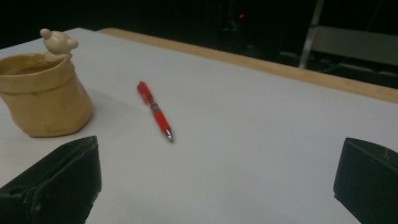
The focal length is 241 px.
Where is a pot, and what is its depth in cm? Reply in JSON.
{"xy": [42, 100], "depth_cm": 24.1}
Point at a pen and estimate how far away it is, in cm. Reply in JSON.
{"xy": [156, 110], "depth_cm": 29.9}
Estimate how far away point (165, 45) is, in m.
0.581
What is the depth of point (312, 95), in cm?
34.2
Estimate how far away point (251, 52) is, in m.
2.060
